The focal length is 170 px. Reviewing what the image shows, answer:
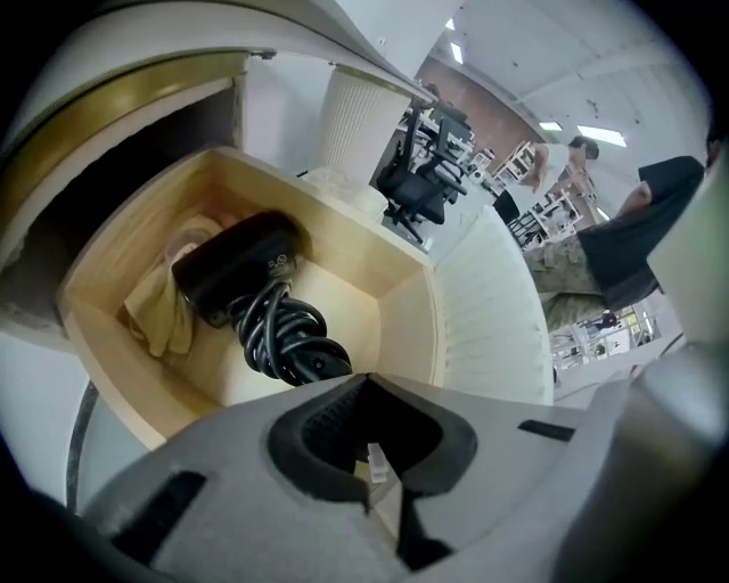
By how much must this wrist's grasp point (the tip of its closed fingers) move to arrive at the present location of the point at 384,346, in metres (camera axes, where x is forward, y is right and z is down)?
(0.107, 0.018, 0.022)

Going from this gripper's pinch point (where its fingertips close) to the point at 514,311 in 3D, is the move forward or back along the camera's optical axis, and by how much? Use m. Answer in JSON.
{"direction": "back", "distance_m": 0.020}

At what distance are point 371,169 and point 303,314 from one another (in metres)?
0.812

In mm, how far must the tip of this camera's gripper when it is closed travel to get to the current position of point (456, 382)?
67

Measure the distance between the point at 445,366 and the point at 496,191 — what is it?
6068mm

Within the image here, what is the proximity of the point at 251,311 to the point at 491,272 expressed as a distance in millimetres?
185

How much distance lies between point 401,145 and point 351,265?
1.334 meters

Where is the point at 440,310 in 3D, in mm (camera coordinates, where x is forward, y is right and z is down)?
(153, 71, 19)

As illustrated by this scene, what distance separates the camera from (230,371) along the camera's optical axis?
14.9cm

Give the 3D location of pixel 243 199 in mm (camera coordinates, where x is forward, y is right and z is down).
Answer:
(175, -152, -113)

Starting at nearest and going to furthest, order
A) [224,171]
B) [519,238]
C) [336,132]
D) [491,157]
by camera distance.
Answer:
[224,171] → [336,132] → [519,238] → [491,157]

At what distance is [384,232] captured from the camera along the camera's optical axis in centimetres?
16.7

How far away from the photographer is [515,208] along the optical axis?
3.140 feet

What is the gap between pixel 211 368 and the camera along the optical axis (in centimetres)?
14.2

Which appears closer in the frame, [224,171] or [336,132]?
[224,171]

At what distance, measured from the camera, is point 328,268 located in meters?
0.235

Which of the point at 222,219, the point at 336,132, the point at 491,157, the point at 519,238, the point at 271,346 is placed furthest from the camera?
the point at 491,157

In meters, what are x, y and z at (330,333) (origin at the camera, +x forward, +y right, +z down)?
(0.215, -0.043, 0.056)

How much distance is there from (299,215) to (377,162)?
714mm

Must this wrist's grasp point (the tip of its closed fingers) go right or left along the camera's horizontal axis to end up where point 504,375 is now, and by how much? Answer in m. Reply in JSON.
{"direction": "right", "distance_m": 0.080}

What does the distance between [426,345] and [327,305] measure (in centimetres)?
13.5

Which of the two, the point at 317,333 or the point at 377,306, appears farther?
the point at 377,306

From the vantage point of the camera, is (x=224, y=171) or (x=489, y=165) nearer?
(x=224, y=171)

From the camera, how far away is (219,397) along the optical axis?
13.4 centimetres

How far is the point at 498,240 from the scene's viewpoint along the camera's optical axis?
4.21 inches

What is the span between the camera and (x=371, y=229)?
0.163 meters

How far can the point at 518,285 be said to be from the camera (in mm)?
91
